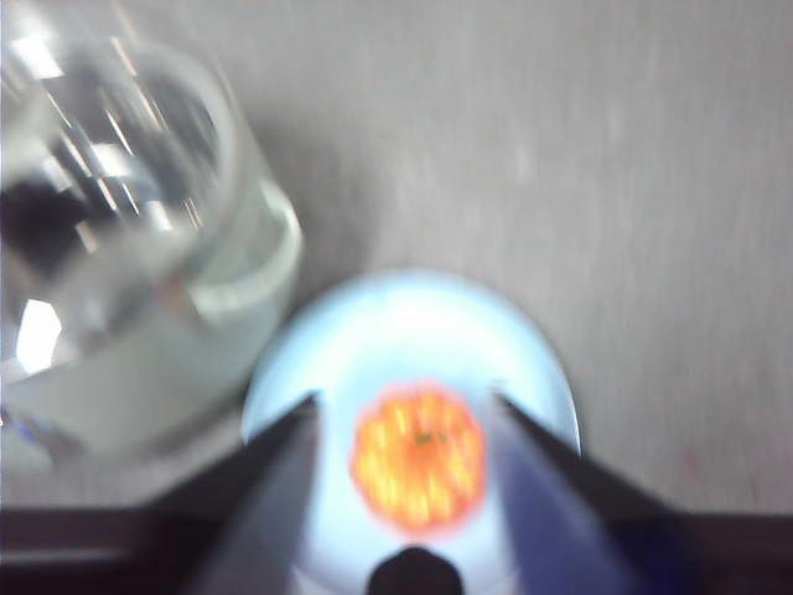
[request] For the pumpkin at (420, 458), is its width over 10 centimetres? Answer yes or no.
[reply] No
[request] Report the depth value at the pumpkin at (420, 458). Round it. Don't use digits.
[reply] Twenty-nine centimetres
